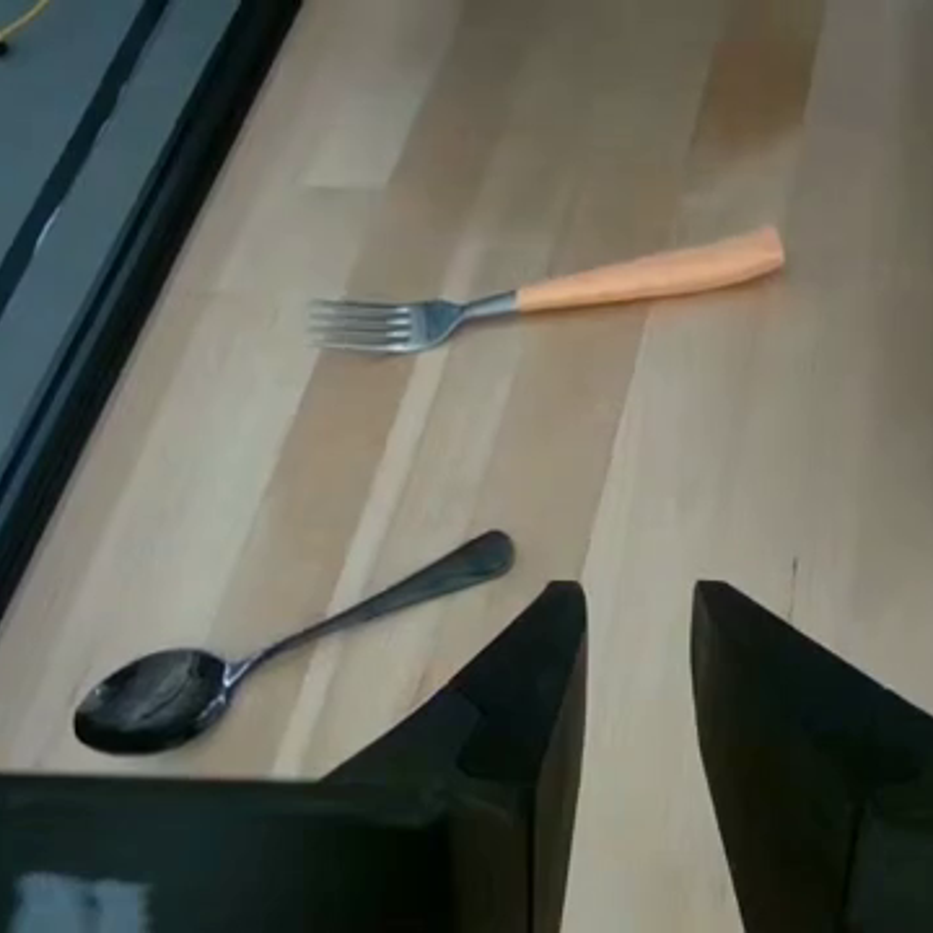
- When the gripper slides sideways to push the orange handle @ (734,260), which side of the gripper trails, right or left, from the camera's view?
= left
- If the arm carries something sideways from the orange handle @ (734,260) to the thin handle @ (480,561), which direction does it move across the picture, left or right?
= left
